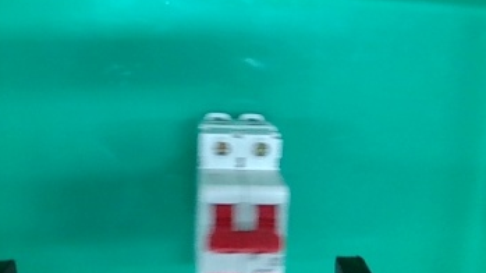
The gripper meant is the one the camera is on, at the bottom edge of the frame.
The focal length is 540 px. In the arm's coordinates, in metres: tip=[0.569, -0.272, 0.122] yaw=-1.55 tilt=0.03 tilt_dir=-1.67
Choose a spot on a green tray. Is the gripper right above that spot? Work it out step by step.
Green tray: at (59, 55)
Going straight down, the gripper lands at: (181, 157)
Error right in the image ≈ -0.061 m
Error up in the image ≈ 0.054 m
Image right, in the arm's axes = (cos(yaw), sin(yaw)) = (cos(-1.55), sin(-1.55)) = (0.021, -1.000)
Image up, in the arm's axes = (-sin(yaw), cos(yaw)) = (1.000, 0.021)
Move = error right × image right + error up × image up = -0.061 × (0.021, -1.000) + 0.054 × (1.000, 0.021) = (0.053, 0.062) m
New position = tip + move = (0.569, -0.272) + (0.053, 0.062) = (0.622, -0.210) m
Length of the move = √(0.053² + 0.062²) = 0.082 m
Lined up (within 0.02 m)? 0.082 ≥ 0.02, so no
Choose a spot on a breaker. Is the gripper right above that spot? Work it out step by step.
Breaker: at (241, 188)
Going straight down, the gripper lands at: (181, 157)
Error right in the image ≈ 0.026 m
Error up in the image ≈ 0.002 m
Image right, in the arm's axes = (cos(yaw), sin(yaw)) = (cos(-1.55), sin(-1.55)) = (0.021, -1.000)
Image up, in the arm's axes = (-sin(yaw), cos(yaw)) = (1.000, 0.021)
Move = error right × image right + error up × image up = 0.026 × (0.021, -1.000) + 0.002 × (1.000, 0.021) = (0.003, -0.026) m
New position = tip + move = (0.569, -0.272) + (0.003, -0.026) = (0.572, -0.298) m
Length of the move = √(0.003² + (-0.026)²) = 0.026 m
Lined up (within 0.02 m)? 0.026 ≥ 0.02, so no
